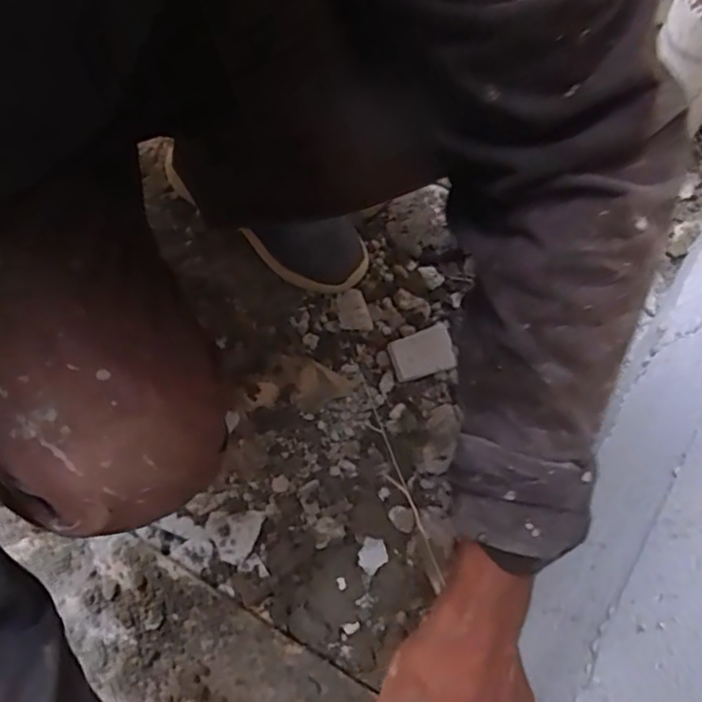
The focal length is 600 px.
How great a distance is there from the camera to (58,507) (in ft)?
1.214

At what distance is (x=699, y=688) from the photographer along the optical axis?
294 mm

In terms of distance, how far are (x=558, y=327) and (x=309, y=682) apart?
19.14 inches

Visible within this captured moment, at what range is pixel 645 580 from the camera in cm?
40.2

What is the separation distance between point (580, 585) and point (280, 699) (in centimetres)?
31.5

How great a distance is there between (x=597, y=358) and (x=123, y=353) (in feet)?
0.845

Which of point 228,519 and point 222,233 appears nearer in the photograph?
point 228,519

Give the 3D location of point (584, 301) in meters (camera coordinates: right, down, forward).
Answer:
(0.105, -0.022, 0.270)

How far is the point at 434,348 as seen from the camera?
0.723 m

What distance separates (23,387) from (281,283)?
44.0 centimetres

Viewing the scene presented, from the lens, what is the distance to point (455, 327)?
0.775m

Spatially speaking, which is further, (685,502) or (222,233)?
(222,233)

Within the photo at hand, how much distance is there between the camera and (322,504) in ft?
2.238

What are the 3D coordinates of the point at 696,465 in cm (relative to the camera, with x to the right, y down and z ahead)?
(24.7, 8.2, 43.2)

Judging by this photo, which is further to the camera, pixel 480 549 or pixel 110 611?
pixel 110 611

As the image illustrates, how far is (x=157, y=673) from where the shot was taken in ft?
1.946

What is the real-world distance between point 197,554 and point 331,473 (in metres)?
0.168

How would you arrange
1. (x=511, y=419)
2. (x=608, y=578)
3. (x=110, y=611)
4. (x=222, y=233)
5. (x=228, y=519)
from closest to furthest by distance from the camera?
(x=511, y=419)
(x=608, y=578)
(x=110, y=611)
(x=228, y=519)
(x=222, y=233)

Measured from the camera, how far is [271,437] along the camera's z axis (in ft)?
2.293

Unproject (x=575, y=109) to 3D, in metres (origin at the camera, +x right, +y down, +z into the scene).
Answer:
(0.089, -0.095, 0.237)

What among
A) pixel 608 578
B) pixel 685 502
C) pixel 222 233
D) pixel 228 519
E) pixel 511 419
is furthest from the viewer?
pixel 222 233

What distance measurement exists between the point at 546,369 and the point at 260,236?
52.6cm

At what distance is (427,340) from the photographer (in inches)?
28.21
